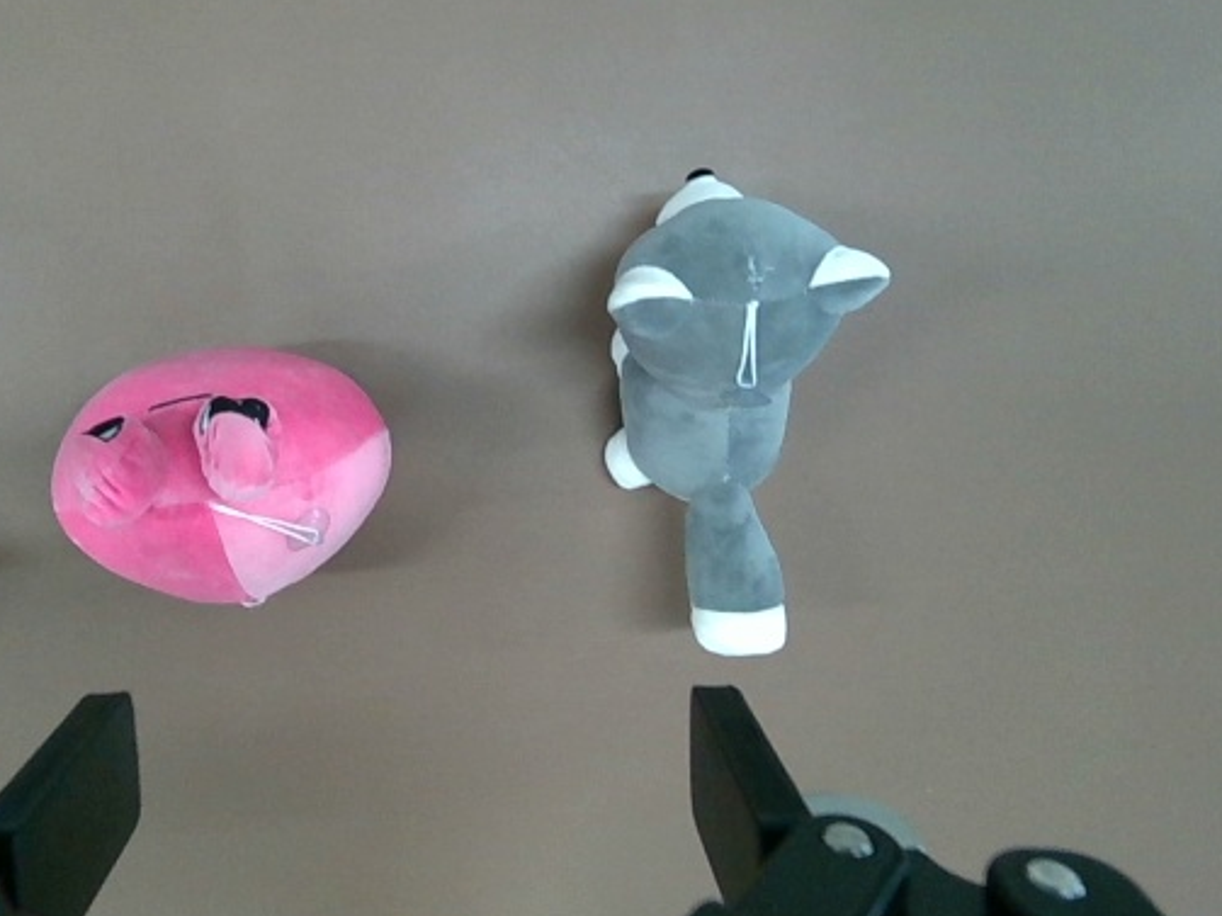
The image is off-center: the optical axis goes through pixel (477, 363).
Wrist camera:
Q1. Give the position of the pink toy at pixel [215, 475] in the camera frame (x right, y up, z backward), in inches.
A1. -4.8, -2.0, -17.1

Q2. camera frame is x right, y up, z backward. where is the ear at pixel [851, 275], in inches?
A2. 7.2, 1.7, -18.1

